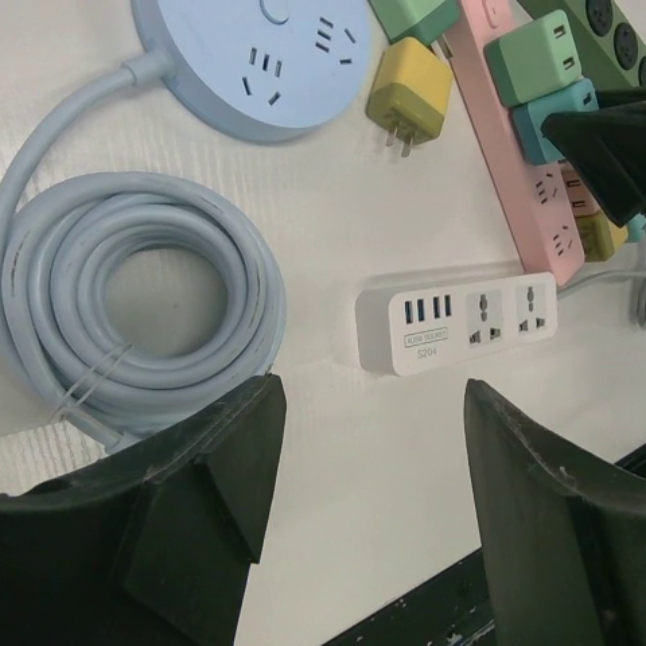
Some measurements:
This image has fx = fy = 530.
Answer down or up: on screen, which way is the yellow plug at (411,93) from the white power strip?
Up.

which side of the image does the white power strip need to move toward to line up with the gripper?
Left.

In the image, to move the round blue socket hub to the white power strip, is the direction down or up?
Down.

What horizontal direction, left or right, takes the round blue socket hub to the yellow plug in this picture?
Right.

